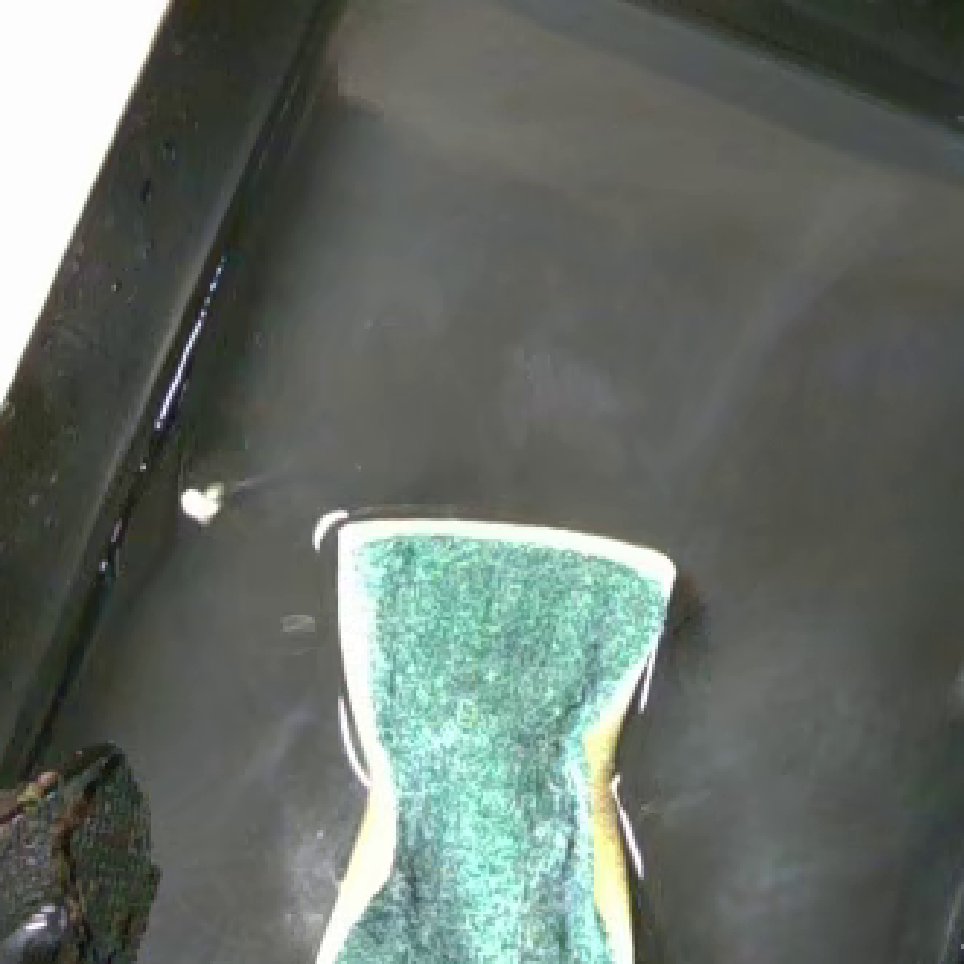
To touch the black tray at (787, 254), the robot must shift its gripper 3 cm to the right, 3 cm up and 11 cm forward.
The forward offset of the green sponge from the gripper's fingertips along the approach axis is 5 cm.
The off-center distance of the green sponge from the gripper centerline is 2 cm to the left.
